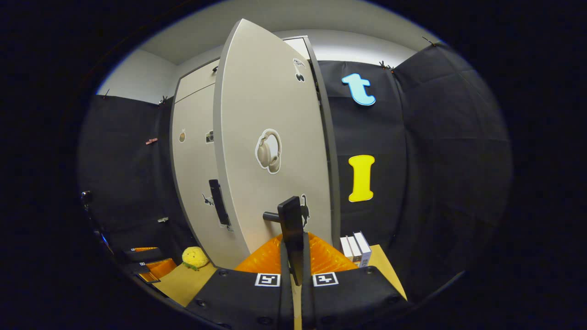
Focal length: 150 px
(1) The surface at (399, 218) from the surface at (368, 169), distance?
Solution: 35.6 centimeters
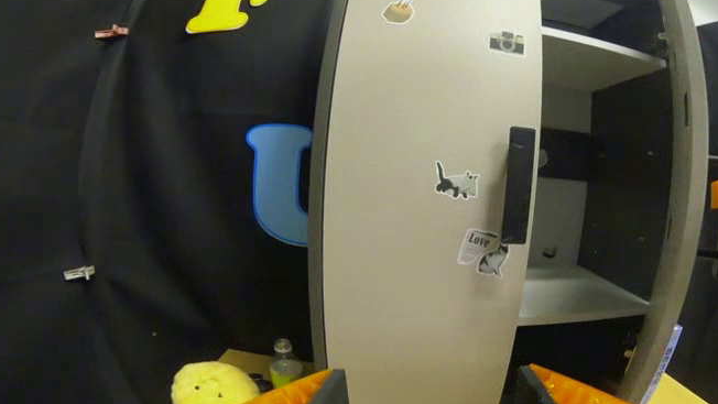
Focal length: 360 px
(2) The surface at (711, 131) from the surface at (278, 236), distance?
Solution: 98.7 centimeters
